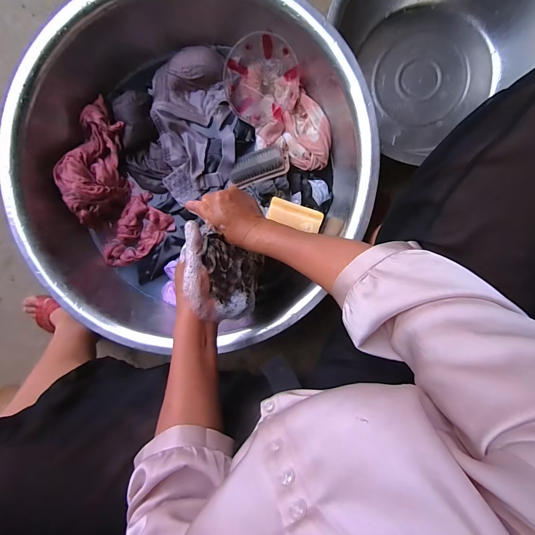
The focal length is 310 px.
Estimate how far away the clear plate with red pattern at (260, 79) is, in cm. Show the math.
Opposite edges: (261, 31), (261, 126)
Real size across the line of sight: about 18.6 cm
Apparent size = 126 - 31 = 95 px
Distance from the camera = focal length * real size / apparent size = 310 * 18.6 / 95 = 60.7 cm
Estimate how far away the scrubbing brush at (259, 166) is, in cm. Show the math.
Opposite edges: (229, 176), (288, 157)
Real size across the line of sight: about 12.1 cm
Apparent size = sqrt((288 - 229)^2 + (176 - 157)^2) = 62 px
Distance from the camera = focal length * real size / apparent size = 310 * 12.1 / 62 = 60.5 cm
